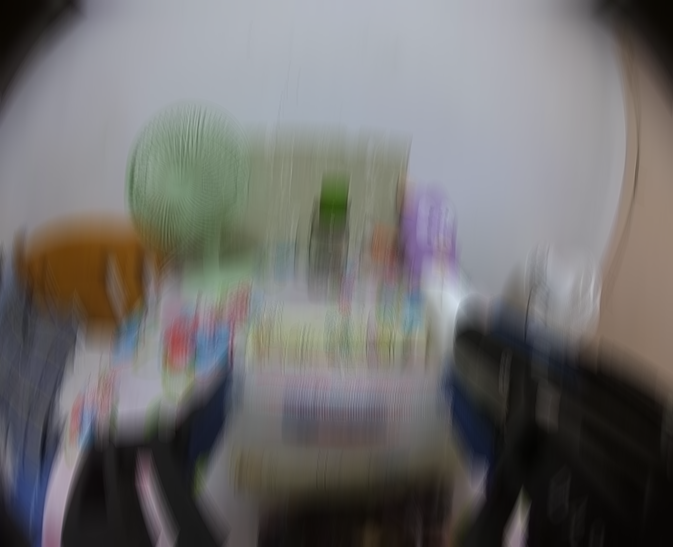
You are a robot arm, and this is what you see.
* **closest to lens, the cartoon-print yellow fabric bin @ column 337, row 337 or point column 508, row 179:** cartoon-print yellow fabric bin @ column 337, row 337
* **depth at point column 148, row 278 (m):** 0.584
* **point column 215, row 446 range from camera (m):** 0.073
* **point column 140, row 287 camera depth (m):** 0.569
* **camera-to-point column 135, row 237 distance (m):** 0.490
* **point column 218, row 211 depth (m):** 0.342
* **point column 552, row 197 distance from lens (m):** 0.592
